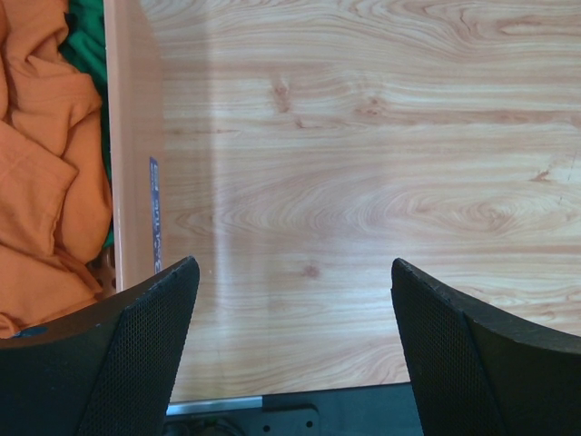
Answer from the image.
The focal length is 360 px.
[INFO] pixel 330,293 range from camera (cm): 34.2
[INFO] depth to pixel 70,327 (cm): 7.8
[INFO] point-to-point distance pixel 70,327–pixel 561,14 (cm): 50.1
